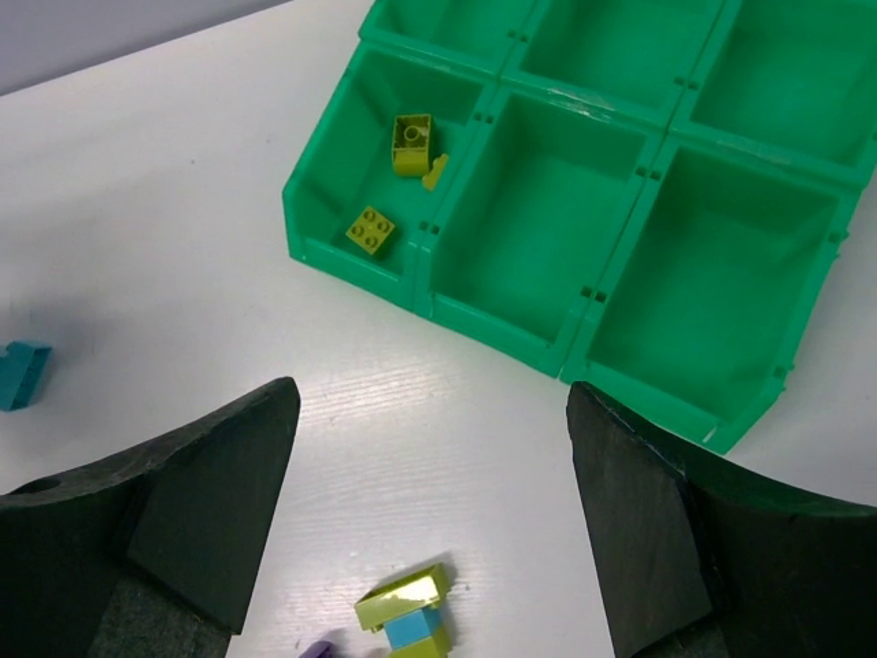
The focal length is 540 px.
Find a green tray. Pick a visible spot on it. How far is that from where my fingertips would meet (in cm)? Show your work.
Where the fingertips would meet: pixel (430, 393), depth: about 14.9 cm
Green tray: pixel (635, 218), depth: about 34.8 cm
Forward = object depth - fingertip depth = 34.8 - 14.9 = 19.9 cm
Right of the fingertips: about 12.5 cm
Down from the fingertips: about -8.8 cm
Straight-line distance = sqrt(forward^2 + right^2 + down^2) = sqrt(19.9^2 + 12.5^2 + (-8.8)^2) = 25.1 cm
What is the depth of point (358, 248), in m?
0.468
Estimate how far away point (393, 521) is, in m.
0.425
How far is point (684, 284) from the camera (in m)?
0.406
